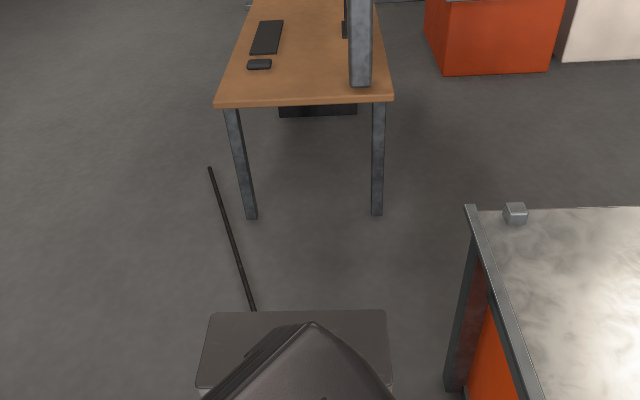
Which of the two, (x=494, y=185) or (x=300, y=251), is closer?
(x=300, y=251)

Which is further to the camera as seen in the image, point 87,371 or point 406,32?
point 406,32

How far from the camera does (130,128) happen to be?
330.3cm

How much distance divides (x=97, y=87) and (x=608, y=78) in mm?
3989

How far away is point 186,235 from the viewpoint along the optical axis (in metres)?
2.42

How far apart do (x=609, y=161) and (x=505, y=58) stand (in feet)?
3.94

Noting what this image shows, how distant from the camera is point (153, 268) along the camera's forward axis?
7.402 feet

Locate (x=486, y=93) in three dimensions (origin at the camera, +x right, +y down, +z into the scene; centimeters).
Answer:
(120.8, -77.2, 338.5)

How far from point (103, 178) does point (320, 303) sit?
166.4 cm

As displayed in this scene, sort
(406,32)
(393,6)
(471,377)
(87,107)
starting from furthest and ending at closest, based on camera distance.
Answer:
(393,6)
(406,32)
(87,107)
(471,377)

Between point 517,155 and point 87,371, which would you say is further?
point 517,155

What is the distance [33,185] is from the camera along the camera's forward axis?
2.84m

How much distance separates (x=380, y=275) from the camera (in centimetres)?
213.9

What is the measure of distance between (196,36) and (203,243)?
2970mm

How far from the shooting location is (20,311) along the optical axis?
6.898 feet

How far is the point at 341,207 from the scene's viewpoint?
2.52m

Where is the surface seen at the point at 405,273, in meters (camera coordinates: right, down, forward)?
(0.392, 0.337, 2.139)

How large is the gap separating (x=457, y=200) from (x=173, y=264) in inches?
59.12

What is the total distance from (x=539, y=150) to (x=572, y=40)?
1327mm

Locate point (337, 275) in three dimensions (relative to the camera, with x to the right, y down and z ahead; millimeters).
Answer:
(81, 348, 2154)

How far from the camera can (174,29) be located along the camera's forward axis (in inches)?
189.20

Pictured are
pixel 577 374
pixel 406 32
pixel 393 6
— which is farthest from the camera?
pixel 393 6

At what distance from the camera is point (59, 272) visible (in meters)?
2.27
